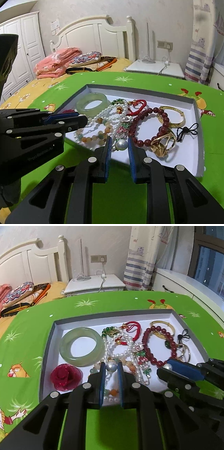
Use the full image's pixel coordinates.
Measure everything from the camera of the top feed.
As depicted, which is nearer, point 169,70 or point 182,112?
point 182,112

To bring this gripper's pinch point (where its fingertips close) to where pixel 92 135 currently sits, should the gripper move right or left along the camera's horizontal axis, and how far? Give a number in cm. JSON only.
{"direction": "left", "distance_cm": 4.7}

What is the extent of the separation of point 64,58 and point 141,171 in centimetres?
145.6

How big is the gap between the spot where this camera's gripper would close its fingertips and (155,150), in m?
0.057

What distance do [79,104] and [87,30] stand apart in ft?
4.619

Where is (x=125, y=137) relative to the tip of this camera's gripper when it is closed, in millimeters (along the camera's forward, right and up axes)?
(44, 12, -4)

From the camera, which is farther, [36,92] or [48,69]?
[48,69]

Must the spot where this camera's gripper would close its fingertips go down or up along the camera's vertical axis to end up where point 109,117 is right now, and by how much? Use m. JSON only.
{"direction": "up", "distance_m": 0.028}

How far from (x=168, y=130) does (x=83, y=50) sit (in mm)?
1597

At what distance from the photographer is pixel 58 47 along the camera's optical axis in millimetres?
1483

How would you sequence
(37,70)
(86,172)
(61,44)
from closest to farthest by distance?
(86,172) → (37,70) → (61,44)

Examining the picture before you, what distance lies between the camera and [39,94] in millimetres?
863

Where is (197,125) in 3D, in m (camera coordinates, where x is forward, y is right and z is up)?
(0.139, 0.149, -0.023)

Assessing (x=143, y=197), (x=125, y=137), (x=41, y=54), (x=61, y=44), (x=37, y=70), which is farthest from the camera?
(x=41, y=54)

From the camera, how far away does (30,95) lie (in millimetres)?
899

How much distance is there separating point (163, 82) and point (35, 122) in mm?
356

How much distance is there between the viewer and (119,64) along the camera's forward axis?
1047 mm

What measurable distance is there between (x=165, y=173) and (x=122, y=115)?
146mm

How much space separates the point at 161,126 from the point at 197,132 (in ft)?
0.229

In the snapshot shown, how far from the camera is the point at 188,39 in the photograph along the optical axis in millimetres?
706

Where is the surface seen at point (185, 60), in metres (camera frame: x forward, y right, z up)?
(0.874, 0.808, 0.589)

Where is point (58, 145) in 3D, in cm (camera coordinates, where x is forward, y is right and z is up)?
(8.3, -4.7, -2.9)

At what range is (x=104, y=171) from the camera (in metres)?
0.069

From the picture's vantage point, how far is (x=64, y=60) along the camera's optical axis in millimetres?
1150

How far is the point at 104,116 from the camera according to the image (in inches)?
8.55

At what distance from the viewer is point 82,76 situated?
46.4 cm

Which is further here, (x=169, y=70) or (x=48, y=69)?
(x=48, y=69)
